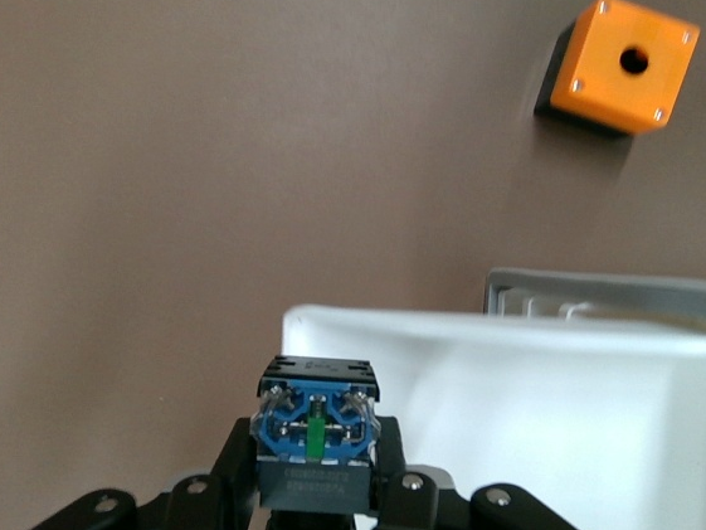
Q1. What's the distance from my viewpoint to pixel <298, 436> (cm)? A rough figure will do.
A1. 14cm from the camera.

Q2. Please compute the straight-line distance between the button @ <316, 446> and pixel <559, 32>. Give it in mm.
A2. Roughly 400mm.

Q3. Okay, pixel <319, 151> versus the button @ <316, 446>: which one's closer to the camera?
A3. The button @ <316, 446>, it seems.

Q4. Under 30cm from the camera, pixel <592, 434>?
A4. yep

